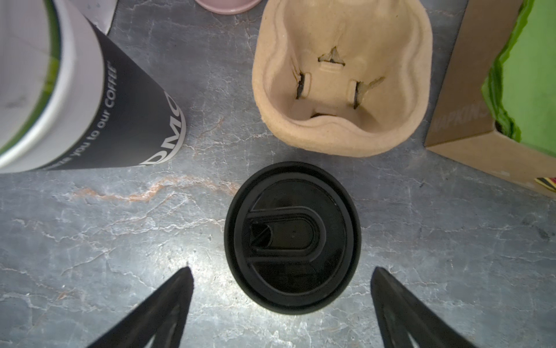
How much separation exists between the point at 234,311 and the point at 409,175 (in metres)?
0.19

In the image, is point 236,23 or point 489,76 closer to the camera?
point 489,76

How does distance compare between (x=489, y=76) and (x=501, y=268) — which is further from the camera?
(x=501, y=268)

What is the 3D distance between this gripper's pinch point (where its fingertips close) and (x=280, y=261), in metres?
0.02

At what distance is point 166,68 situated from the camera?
0.18 meters

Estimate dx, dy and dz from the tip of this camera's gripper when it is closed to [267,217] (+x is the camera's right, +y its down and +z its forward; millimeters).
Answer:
(-8, -21, 26)

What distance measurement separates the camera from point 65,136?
0.08 metres

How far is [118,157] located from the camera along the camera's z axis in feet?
0.39

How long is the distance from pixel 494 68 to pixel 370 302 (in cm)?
17.8

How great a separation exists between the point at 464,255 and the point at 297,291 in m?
0.16

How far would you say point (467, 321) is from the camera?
0.17 meters

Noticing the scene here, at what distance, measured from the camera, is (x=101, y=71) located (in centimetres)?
8.7

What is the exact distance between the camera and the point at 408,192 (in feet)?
0.57

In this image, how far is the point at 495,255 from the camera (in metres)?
0.17

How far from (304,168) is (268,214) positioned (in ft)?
0.13

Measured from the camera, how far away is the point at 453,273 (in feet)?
0.55

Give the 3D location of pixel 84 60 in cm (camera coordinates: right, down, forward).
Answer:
(-7.9, -4.0, 7.9)

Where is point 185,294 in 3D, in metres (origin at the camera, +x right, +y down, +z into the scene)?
(-0.045, 0.056, 0.091)

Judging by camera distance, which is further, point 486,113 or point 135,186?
point 135,186

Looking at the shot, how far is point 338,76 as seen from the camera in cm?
15.9

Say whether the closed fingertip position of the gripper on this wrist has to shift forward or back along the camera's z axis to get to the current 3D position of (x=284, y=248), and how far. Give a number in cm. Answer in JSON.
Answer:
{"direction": "forward", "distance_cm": 2.4}

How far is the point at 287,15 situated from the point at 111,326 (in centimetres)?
27.7

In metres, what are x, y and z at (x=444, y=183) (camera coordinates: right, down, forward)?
(0.144, 0.013, 0.172)

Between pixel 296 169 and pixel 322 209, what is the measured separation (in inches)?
1.21

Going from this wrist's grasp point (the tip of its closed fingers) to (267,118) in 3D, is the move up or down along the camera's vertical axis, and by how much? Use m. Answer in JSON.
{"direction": "up", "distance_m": 0.078}
